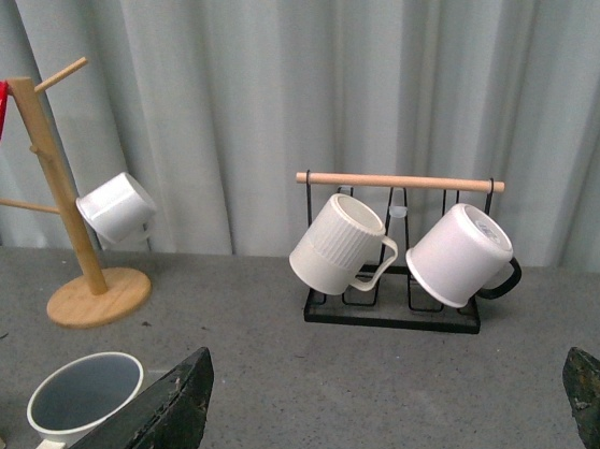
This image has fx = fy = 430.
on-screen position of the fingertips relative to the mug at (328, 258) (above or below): Below.
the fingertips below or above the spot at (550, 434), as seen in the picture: Above.
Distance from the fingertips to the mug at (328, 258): 0.388 meters.
